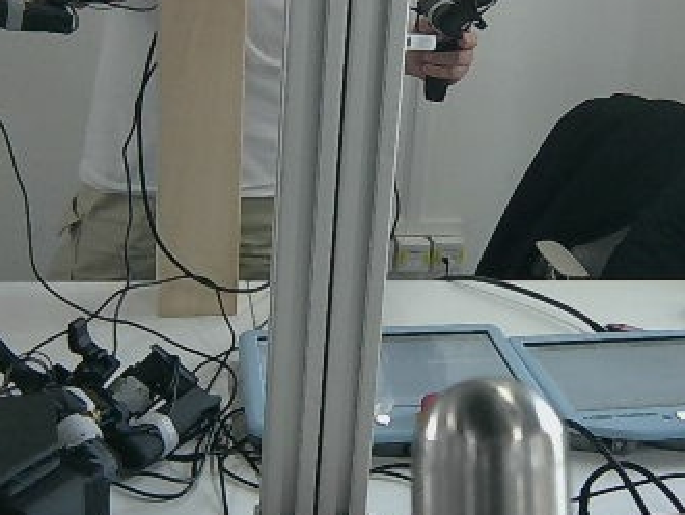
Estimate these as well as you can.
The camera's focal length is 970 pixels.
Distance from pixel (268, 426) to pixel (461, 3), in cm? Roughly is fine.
77
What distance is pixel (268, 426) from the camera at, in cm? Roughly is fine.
56
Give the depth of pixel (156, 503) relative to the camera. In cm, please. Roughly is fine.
83
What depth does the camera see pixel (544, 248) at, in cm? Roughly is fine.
188
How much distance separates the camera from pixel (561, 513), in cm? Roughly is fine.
12
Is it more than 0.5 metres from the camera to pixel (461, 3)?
Yes.
